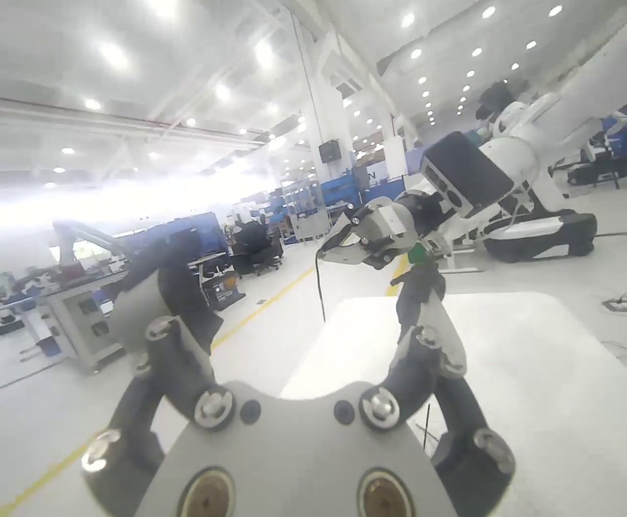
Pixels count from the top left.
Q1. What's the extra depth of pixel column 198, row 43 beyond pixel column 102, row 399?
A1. 16.6 feet

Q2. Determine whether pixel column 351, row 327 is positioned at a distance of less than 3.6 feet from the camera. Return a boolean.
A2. true

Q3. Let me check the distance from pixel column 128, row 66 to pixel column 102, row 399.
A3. 31.2 feet

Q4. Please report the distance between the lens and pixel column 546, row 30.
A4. 22.2 feet

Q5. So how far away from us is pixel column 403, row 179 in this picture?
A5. 24.5 feet

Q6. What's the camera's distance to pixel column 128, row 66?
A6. 22.5 feet

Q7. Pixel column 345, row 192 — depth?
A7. 23.1 feet

